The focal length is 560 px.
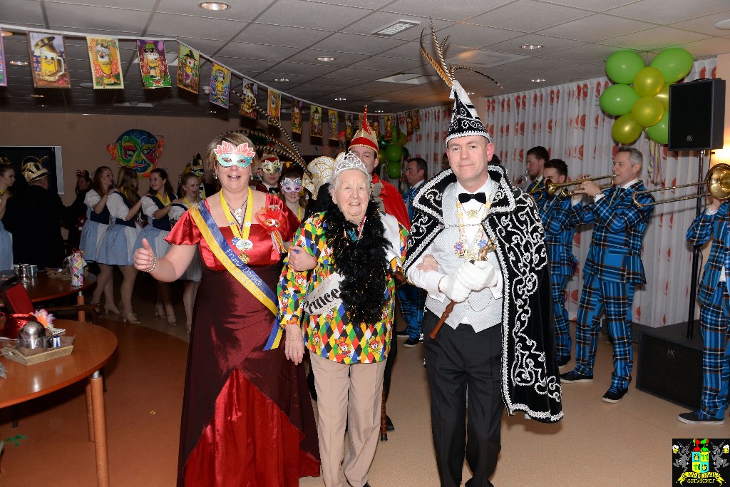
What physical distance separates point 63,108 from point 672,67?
31.0ft

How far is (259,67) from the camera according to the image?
6008mm

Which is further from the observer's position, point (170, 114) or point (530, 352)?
point (170, 114)

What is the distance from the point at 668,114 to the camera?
498cm

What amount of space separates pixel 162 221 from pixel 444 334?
4.88 m

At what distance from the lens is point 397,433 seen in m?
3.71

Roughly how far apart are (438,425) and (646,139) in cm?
451

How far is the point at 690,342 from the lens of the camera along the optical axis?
4066 millimetres

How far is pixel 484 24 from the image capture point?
4.36 metres

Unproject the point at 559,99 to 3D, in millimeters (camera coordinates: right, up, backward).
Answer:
(2366, 1748, -6832)

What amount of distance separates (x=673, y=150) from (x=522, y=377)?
315cm

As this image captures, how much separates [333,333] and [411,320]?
3163 mm

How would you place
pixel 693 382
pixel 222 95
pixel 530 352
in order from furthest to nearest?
pixel 222 95 > pixel 693 382 > pixel 530 352

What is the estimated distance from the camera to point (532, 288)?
2381 millimetres

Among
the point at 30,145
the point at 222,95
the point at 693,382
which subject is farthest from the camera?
the point at 30,145

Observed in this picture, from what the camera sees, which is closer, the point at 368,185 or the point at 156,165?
the point at 368,185

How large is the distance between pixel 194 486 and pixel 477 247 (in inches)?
69.0

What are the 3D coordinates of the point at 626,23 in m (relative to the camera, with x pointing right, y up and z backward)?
(1.96, 1.65, -4.22)

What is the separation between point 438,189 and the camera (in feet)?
8.63

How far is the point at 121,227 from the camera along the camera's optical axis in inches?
264

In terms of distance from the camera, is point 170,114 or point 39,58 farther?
point 170,114

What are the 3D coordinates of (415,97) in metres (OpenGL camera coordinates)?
(0.75, 2.14, -8.23)

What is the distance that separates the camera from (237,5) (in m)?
3.88
